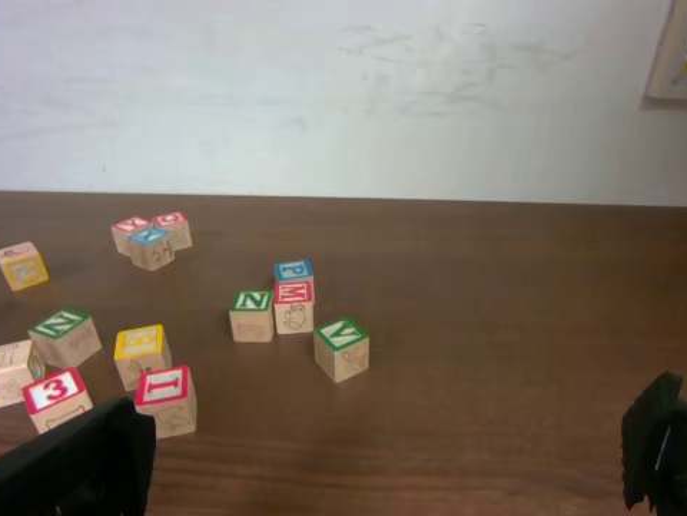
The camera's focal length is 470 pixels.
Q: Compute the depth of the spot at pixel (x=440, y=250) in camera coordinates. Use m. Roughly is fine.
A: 0.50 meters
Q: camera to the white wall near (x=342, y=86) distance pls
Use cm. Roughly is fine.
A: 56 centimeters
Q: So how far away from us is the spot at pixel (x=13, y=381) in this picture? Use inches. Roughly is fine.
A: 12 inches
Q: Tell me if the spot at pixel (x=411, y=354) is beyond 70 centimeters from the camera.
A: no
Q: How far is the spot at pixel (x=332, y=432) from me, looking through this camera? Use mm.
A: 300 millimeters
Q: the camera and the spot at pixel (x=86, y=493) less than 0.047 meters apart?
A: no
